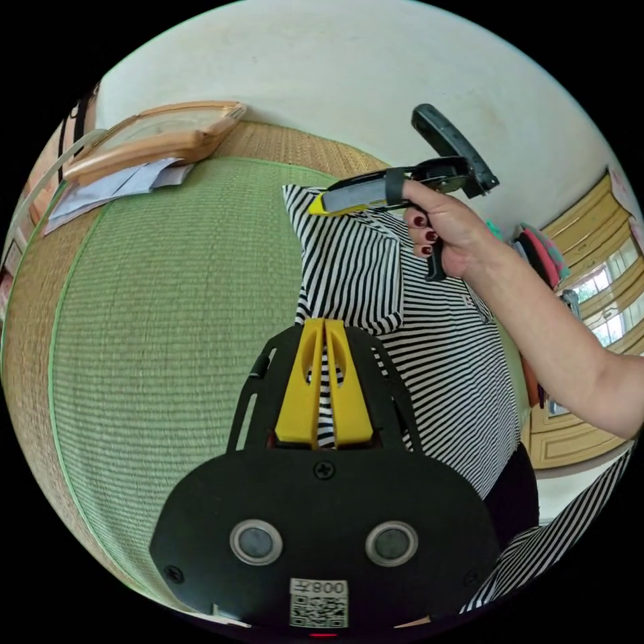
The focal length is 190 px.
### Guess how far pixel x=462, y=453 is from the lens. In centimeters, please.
21.2 centimeters

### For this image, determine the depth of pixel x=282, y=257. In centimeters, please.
20.2 centimeters

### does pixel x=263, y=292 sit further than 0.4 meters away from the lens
no

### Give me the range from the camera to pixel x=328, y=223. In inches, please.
9.4 inches

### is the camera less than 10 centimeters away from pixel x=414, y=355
no

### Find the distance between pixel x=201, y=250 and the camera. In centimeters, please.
16.7 centimeters

